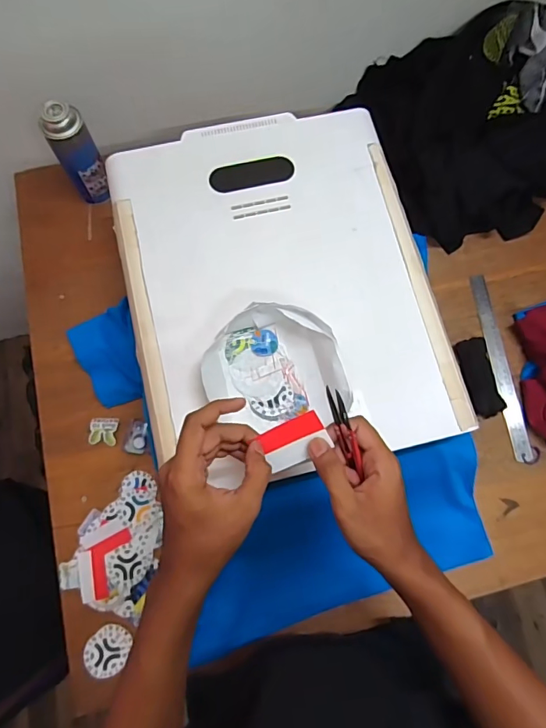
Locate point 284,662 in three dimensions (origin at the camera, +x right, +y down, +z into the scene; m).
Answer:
(0.012, 0.289, 0.437)

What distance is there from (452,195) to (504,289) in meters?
0.19

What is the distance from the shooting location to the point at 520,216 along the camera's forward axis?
0.81 m

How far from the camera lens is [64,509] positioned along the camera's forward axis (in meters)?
0.68

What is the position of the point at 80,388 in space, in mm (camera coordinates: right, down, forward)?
(-312, 40, 732)

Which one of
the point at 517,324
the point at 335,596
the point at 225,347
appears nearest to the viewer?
the point at 225,347

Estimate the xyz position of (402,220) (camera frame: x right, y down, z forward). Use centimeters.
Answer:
(18.4, -20.3, 64.0)

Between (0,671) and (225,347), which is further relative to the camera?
(0,671)

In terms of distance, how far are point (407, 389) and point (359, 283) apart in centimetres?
15.6

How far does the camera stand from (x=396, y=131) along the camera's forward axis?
0.82 metres

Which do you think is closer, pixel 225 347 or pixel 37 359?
pixel 225 347

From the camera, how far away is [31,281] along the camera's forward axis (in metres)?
0.79

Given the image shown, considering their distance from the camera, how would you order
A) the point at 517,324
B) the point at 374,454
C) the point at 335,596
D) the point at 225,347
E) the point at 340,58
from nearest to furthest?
the point at 374,454
the point at 225,347
the point at 335,596
the point at 517,324
the point at 340,58

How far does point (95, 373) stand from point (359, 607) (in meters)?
0.54

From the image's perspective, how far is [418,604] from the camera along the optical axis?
36.8cm

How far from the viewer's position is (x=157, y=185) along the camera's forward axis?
630mm

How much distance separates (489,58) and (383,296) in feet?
1.65

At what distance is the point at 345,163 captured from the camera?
0.66 m

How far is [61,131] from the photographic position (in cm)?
69.3

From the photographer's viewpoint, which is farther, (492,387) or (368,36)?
(368,36)

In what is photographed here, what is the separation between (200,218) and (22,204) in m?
0.40

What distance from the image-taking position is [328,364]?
1.778 ft

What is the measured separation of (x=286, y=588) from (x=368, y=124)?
28.01 inches
